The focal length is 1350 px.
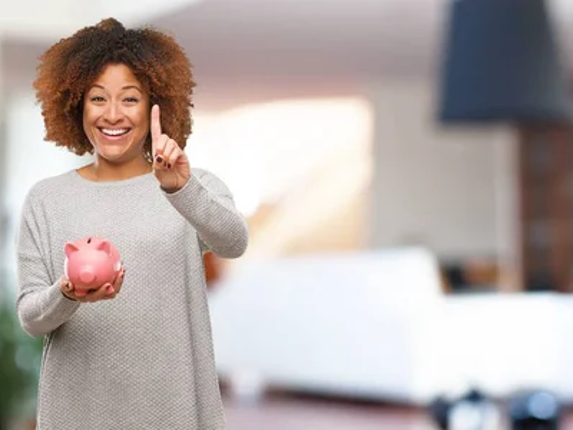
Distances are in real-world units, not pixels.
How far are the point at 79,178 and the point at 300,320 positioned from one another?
828 centimetres

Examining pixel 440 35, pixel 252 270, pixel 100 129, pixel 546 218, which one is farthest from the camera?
pixel 546 218

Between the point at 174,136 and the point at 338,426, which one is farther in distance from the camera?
the point at 338,426

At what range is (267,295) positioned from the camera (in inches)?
354

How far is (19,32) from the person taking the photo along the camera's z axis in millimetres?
9497

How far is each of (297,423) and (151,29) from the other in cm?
728

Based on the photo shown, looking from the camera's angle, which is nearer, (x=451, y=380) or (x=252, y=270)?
(x=451, y=380)

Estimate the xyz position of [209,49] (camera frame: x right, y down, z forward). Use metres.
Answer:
(-0.68, -1.47, 12.04)

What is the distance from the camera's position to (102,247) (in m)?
0.28

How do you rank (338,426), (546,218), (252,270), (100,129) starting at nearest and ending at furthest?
(100,129) → (338,426) → (252,270) → (546,218)

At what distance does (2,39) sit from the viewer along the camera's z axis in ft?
32.3

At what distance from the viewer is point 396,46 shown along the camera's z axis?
12317 mm

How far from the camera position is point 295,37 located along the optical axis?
11485mm

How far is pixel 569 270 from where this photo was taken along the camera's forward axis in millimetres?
14599

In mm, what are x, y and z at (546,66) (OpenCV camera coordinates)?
(718, -409, 3719)

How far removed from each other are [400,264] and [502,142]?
729 cm

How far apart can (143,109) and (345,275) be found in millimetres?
7928

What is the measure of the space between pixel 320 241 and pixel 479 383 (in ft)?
25.5

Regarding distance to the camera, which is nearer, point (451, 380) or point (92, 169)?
point (92, 169)

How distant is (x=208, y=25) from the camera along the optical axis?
11040 mm

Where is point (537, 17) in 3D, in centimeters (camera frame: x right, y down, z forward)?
(72, -57, 387)

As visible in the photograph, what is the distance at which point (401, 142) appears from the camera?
14.2 meters

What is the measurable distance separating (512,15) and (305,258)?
4.79 m
